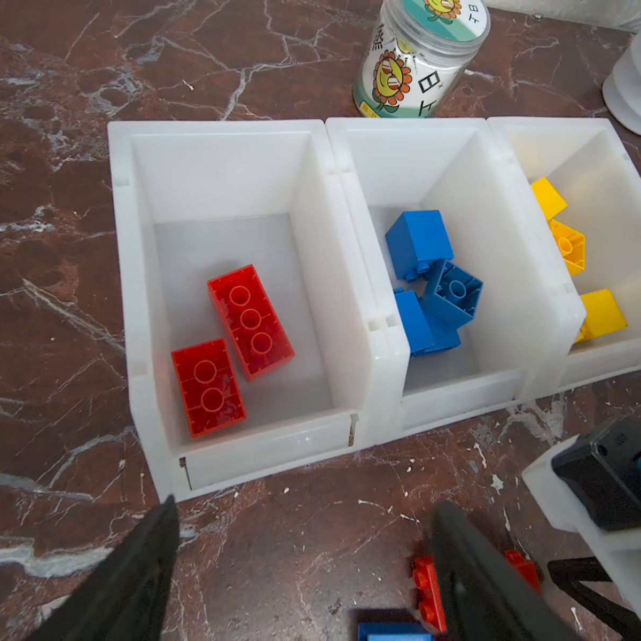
1. Considering only down and up in the image, which one backs the gripper off from the labelled jar?
Down.
2. one word, left or right: which side of the labelled jar is the yellow lego at (606, 321) on in the picture?
Right.
3. Going by the image alone, is the blue lego at (417, 234) on the right or the left of the yellow lego at (606, 321)?
Left.
